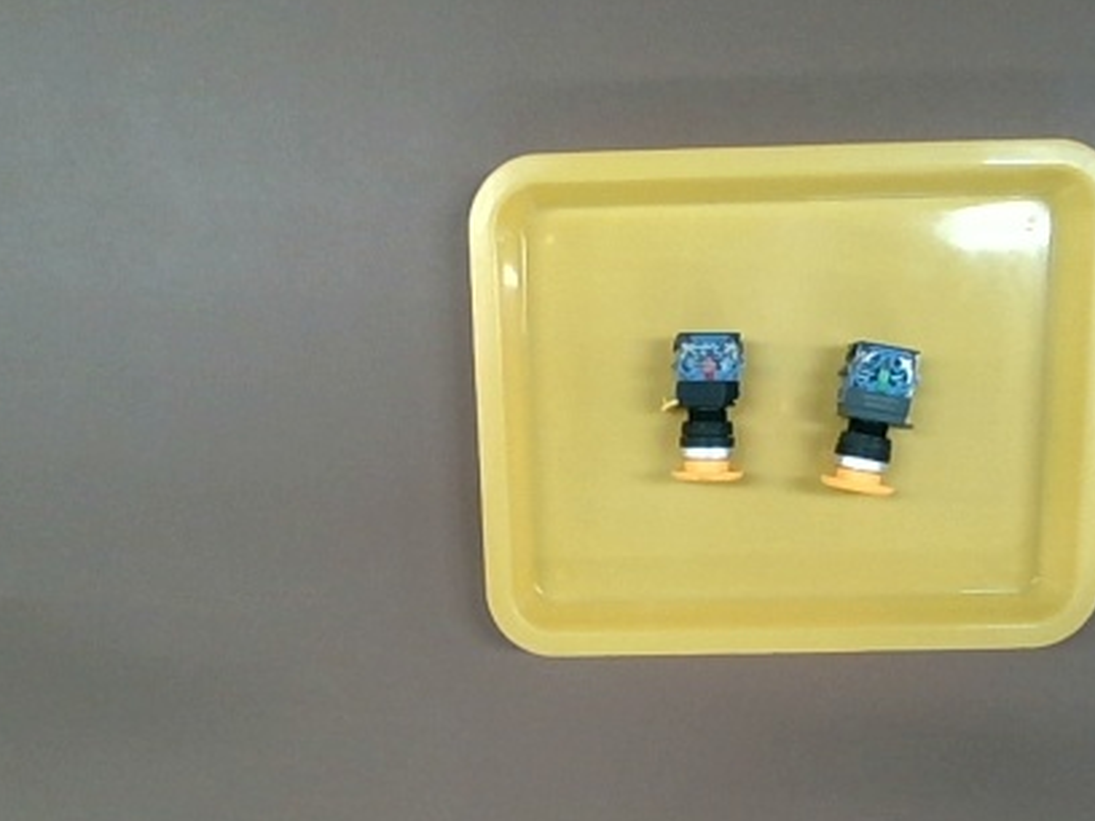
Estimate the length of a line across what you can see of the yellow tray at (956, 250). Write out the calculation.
True size ≈ 26.1 cm
Edge pixels: (795, 149), (808, 651)
Size in the image = √((808 - 795)² + (651 - 149)²) = 502 px
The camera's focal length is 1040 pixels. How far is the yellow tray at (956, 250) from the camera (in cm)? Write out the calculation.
Depth = focal length × true size / size in the image = 1040 × 26.1 / 502 = 54.1 cm
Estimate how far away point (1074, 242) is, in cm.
53.7
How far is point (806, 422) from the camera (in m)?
0.570
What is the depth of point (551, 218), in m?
0.554
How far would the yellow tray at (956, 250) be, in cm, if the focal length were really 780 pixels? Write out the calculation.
Depth = focal length × true size / size in the image = 780 × 26.1 / 502 = 40.6 cm
